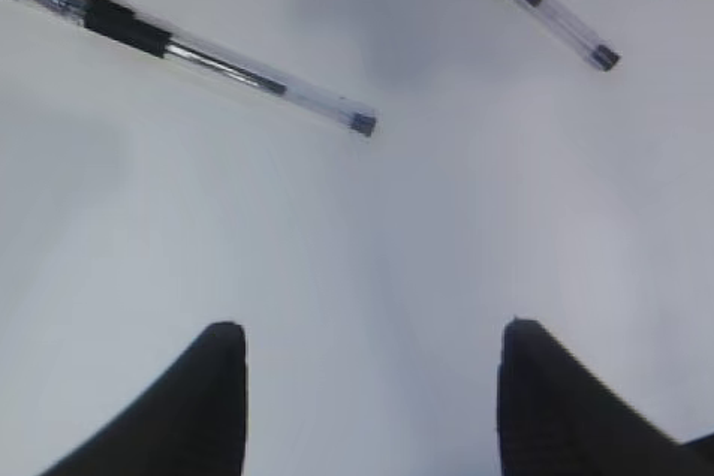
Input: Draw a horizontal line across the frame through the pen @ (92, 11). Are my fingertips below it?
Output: Yes.
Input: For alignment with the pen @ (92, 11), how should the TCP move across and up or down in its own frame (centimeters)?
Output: Move the gripper 10.0 cm left and 3.4 cm up.
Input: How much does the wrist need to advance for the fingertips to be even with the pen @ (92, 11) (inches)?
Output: 6.7 in.
